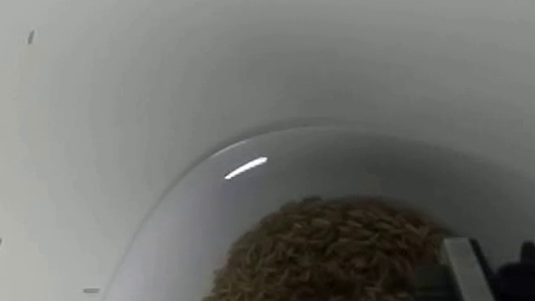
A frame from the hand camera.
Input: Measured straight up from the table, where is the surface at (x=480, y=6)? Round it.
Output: 0 inches
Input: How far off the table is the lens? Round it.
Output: 13 inches
